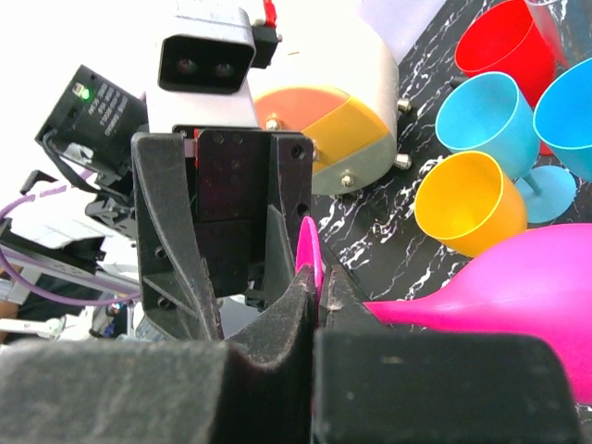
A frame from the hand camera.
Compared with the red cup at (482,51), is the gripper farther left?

Yes.

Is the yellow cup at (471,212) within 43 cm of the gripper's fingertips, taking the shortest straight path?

Yes.

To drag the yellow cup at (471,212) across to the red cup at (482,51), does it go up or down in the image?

Up.

